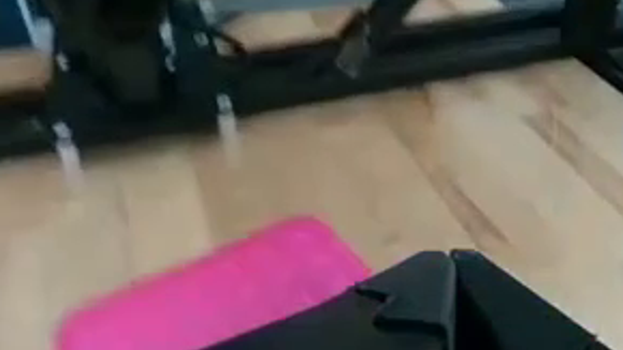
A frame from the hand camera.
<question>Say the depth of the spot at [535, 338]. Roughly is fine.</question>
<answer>About 3 in.</answer>
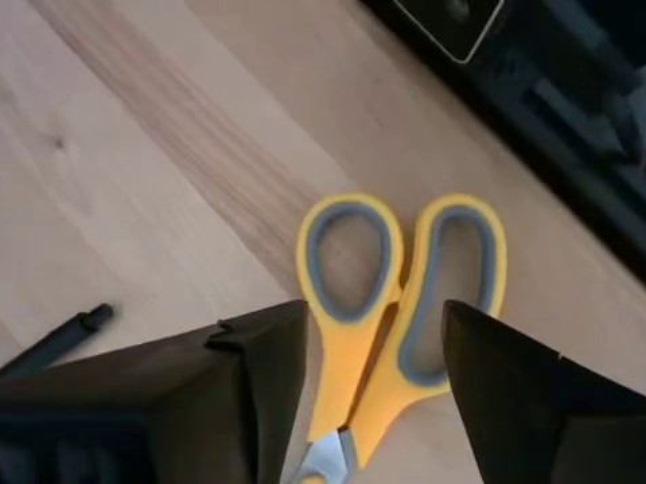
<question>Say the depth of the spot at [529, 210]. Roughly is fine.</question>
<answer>About 6 in.</answer>
